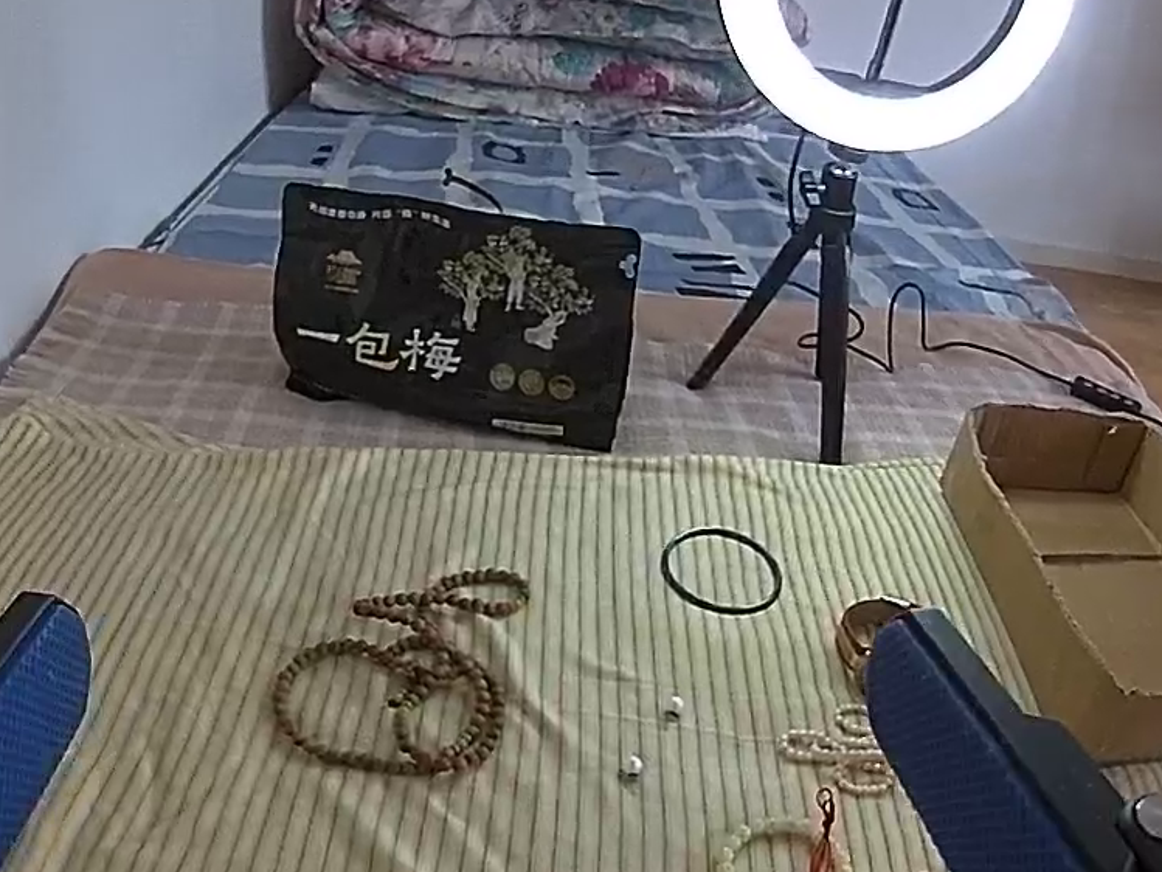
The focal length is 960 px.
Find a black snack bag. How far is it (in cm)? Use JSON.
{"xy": [425, 307], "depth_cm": 61.3}
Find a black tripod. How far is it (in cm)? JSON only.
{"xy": [830, 224], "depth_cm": 60.0}
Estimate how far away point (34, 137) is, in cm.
67.1
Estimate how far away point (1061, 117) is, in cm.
176.9
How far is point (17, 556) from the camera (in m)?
0.468
